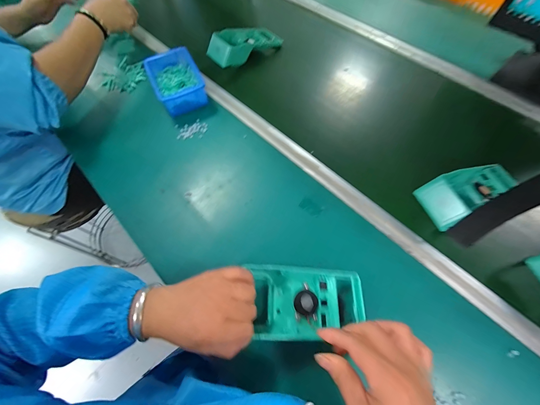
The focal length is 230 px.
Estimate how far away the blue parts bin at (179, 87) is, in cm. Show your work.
Edges: (164, 52), (190, 111)
Physical size ≈ 14.2 cm
Apparent size = √((190 - 164)² + (111 - 52)²) = 64 px
Depth = focal length × physical size / apparent size = 230 × 14.2 / 64 = 51.0 cm
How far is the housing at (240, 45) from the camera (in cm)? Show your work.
Edges: (207, 49), (282, 43)
Physical size ≈ 19.0 cm
Apparent size = √((282 - 207)² + (49 - 43)²) = 75 px
Depth = focal length × physical size / apparent size = 230 × 19.0 / 75 = 58.3 cm
